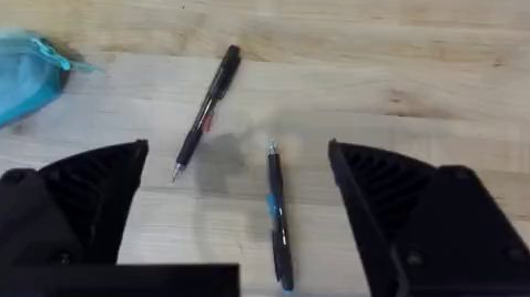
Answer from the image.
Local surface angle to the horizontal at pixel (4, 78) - 70°
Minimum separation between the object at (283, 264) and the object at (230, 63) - 0.060 m
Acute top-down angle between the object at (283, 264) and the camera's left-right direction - 83°
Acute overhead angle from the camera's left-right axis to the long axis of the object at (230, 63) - 64°
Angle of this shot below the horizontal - 88°
